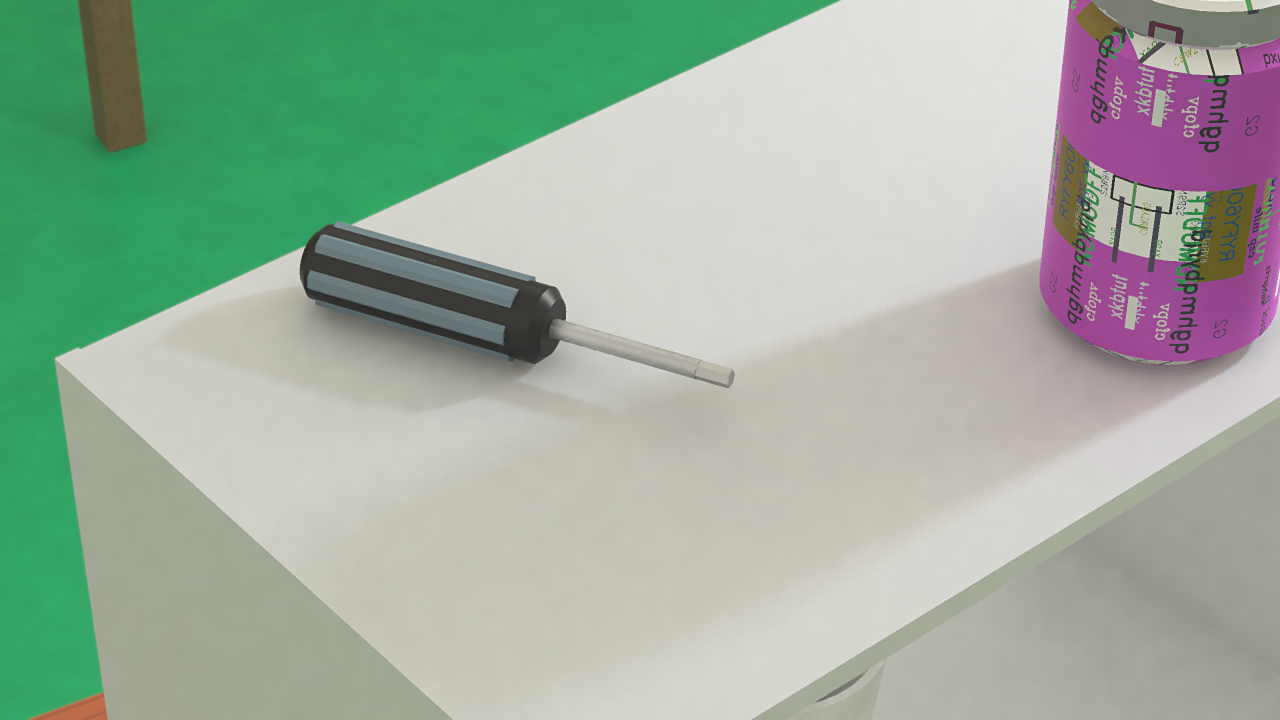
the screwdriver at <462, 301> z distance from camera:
0.860 m
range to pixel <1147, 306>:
0.852 m
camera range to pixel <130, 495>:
0.867 m
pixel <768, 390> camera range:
0.861 m
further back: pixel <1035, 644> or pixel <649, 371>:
pixel <1035, 644>
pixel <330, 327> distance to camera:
0.883 m
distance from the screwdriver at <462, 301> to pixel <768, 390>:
0.091 m
